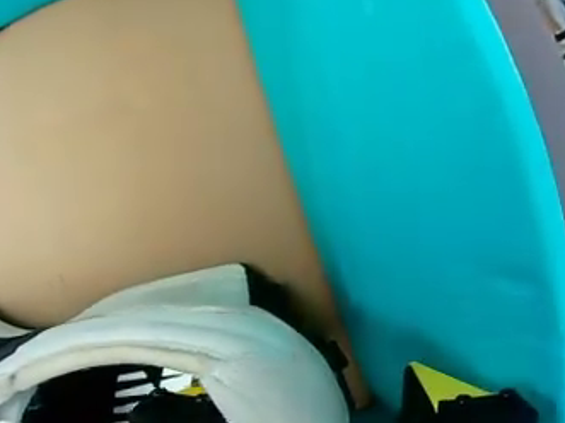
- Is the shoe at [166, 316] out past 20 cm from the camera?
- No.
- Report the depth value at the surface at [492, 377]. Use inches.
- The camera is 3.0 in from the surface at [492, 377].
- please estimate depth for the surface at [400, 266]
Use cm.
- Somewhere near 11.1 cm.
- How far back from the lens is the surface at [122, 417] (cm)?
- It's roughly 11.4 cm from the lens.
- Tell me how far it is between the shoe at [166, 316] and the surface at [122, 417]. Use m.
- approx 0.065 m
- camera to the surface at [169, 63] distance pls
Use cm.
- About 17.5 cm.
